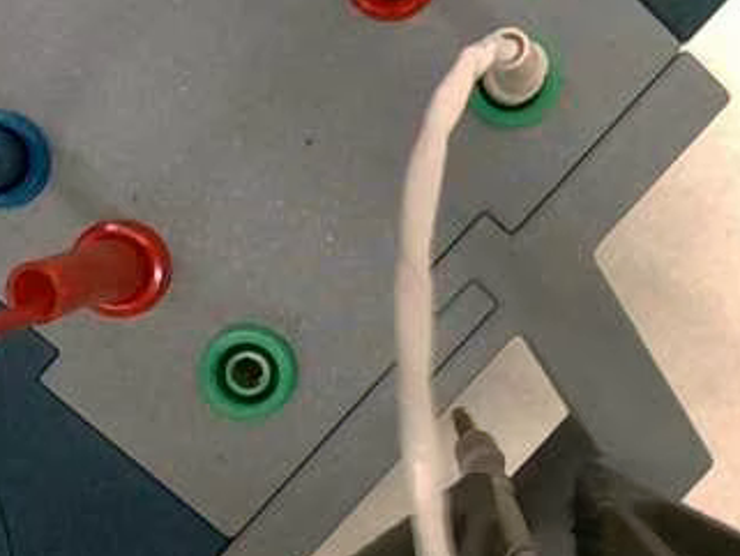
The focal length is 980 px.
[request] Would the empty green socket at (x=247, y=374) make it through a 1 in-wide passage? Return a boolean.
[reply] true
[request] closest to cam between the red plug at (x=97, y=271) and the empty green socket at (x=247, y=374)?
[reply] red plug
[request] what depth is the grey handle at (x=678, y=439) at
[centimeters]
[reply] 15.0
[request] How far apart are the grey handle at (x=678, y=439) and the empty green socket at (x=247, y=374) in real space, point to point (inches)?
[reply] 2.6
